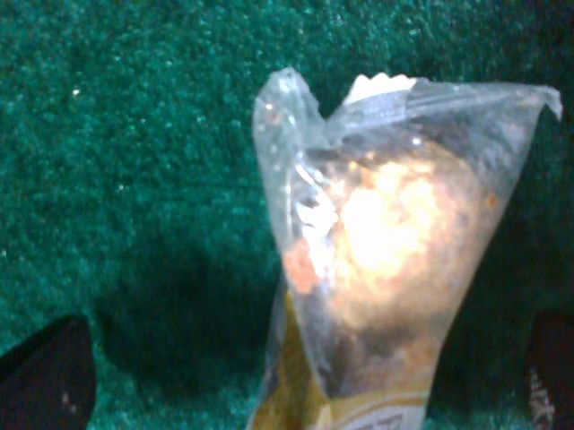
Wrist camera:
Q: Could you estimate how far the point at (315, 186) is from the camera?
1. 3.2 in
2. 5.9 in
3. 11.0 in
4. 1.7 in
A: 1
Q: For this image, is the point at (181, 73) less than 2 in away from the camera?
1. No
2. Yes
A: 1
Q: What distance is the point at (143, 263) from the camera at?
1. 1.4 in
2. 9.2 in
3. 4.9 in
4. 2.6 in
A: 3
Q: Checking: how far is the point at (413, 46) from the point at (315, 186)?
1. 1.0 in
2. 1.6 in
3. 2.6 in
A: 2
Q: How far back from the lens is the point at (413, 46)?
1. 4.1 in
2. 7.2 in
3. 12.6 in
A: 1
Q: Between the point at (438, 108) and the point at (17, 184), which is at greater depth?
1. the point at (438, 108)
2. the point at (17, 184)
A: 2
